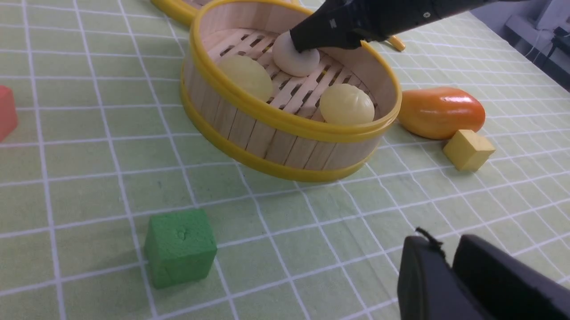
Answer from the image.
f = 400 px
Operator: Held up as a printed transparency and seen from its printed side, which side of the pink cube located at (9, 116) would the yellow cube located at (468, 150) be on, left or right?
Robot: Right
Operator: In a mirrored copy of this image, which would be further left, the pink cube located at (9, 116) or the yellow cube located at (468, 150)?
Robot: The yellow cube
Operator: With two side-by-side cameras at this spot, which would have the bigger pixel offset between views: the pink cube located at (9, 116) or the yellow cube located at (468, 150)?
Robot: The pink cube
